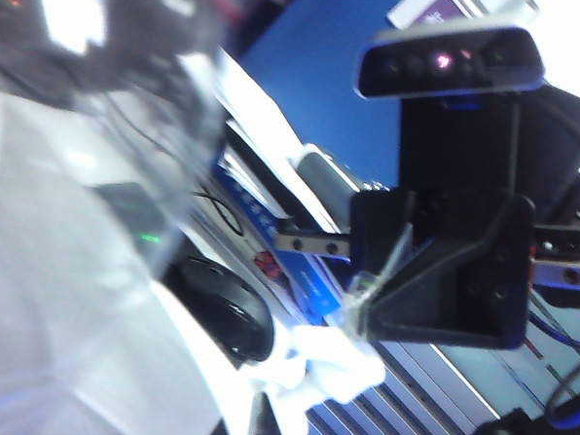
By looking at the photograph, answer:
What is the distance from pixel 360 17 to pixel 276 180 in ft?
1.114

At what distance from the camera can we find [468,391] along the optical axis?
2.773ft

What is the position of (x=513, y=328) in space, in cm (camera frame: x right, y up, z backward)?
(8.7, -4.3, -17.1)

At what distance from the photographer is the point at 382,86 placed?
0.606 feet

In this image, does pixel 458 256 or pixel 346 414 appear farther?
pixel 346 414

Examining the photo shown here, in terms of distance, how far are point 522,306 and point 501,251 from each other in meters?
0.022

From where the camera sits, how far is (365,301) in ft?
0.424

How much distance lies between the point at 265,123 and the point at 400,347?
0.520 m

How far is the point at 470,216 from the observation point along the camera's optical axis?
0.550 ft

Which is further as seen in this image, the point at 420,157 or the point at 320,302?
the point at 320,302

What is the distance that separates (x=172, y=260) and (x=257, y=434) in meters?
0.335

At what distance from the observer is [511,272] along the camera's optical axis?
0.551 feet

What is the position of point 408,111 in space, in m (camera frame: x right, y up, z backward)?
(0.054, 0.048, -0.201)

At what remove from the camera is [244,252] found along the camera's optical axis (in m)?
0.530

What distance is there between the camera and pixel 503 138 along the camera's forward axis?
7.25 inches

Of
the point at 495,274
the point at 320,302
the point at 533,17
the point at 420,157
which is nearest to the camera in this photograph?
the point at 495,274

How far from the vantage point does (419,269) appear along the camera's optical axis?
0.471ft

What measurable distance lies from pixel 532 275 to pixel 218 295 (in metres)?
0.262

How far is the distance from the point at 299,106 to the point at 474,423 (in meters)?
0.691

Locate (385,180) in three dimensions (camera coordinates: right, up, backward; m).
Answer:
(0.158, 0.061, -0.727)

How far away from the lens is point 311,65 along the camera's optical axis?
69.9cm

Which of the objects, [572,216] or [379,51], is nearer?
[379,51]

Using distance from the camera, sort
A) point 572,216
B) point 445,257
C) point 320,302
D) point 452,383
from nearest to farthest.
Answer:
1. point 445,257
2. point 572,216
3. point 320,302
4. point 452,383
